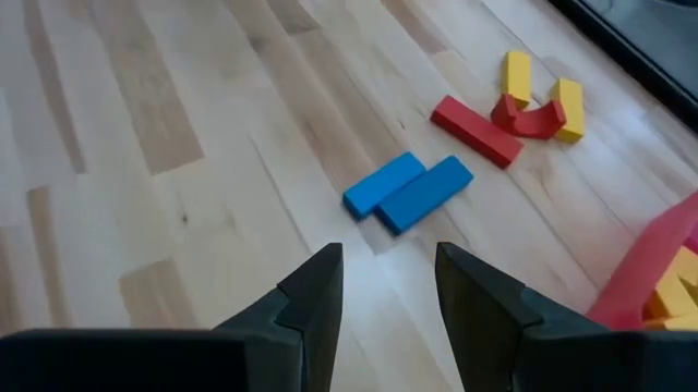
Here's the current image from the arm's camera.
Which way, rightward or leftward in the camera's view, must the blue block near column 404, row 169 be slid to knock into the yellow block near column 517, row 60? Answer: rightward
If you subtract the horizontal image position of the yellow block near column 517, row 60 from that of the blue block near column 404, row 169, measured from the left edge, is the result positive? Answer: no
